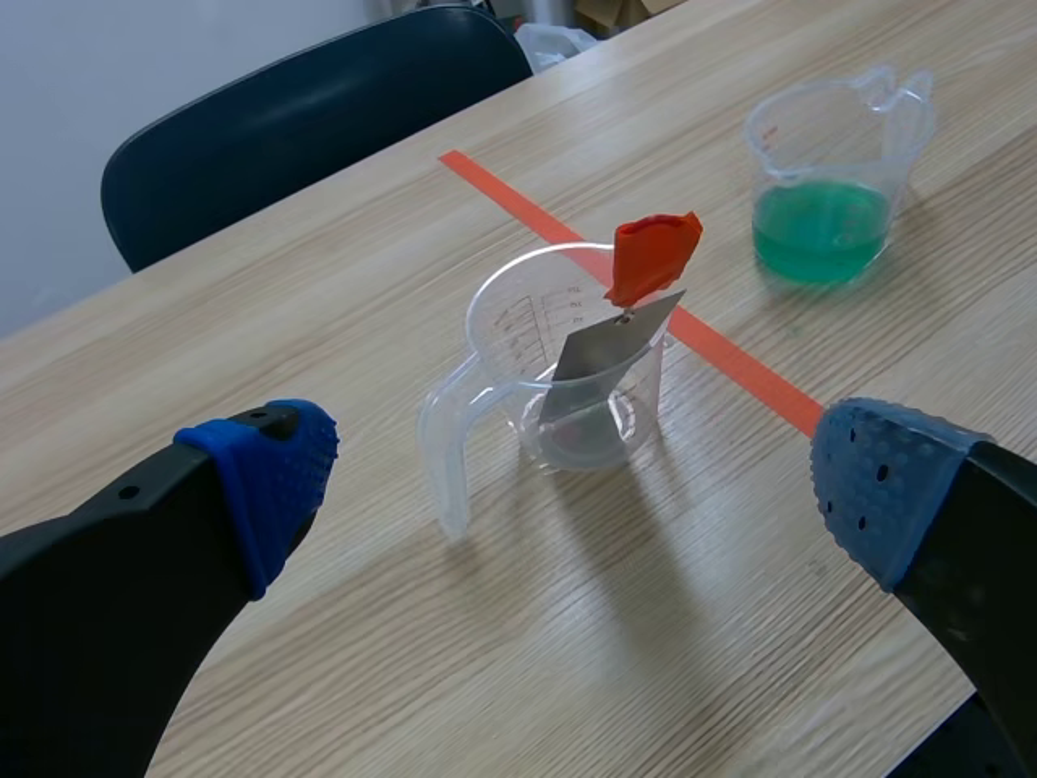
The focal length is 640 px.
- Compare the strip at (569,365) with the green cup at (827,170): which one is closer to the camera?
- The strip.
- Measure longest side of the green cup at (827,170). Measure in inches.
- 4.6 in.
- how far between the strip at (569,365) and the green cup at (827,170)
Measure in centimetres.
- 18.6 cm.
